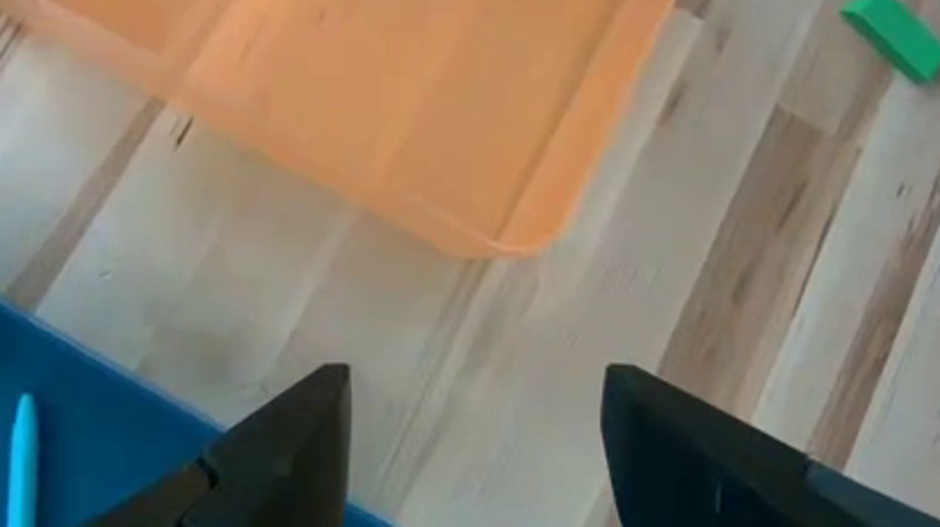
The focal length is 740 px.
Which half of the picture (left or right) would you mask so that the green eraser stays visible?
left
Would turning the camera left reduce the error in centring the green eraser?
no
